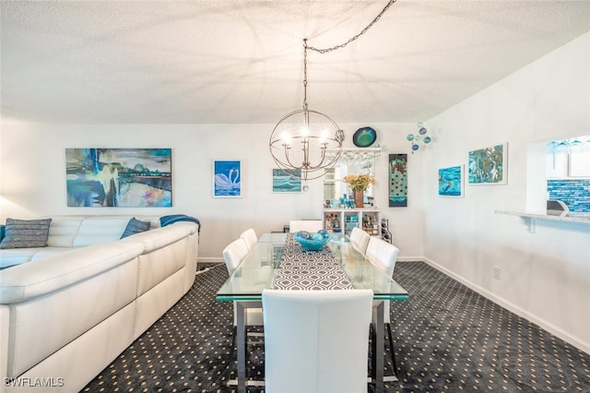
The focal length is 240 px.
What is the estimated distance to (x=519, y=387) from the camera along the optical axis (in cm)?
153

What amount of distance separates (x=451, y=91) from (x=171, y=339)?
4007 mm

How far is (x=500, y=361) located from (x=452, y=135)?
2.83 m

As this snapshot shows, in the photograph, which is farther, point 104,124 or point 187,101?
point 104,124

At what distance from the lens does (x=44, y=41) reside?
6.44 feet

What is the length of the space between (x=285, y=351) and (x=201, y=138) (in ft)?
13.2

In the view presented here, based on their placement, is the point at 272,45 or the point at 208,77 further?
the point at 208,77

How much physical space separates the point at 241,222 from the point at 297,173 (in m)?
1.33

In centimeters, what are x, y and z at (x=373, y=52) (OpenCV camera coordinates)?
(69, -126, 210)

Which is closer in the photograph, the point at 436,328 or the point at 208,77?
the point at 436,328

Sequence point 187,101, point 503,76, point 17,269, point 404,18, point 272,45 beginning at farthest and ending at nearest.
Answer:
point 187,101
point 503,76
point 272,45
point 404,18
point 17,269

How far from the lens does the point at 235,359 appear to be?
1.81 meters

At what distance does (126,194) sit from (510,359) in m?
5.38

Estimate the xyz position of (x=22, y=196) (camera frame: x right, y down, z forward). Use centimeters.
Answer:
(-481, 1, 423)

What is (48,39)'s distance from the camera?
1926mm

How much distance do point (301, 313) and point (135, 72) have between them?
112 inches

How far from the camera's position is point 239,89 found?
9.43ft

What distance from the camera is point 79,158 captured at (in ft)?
13.9

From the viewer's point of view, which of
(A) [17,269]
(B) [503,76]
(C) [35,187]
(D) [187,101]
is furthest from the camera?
(C) [35,187]

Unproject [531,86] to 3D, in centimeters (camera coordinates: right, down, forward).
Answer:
(227, -106, 229)

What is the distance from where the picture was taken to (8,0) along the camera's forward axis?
60.5 inches

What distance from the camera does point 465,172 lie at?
322 centimetres

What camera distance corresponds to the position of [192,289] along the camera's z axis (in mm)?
3084
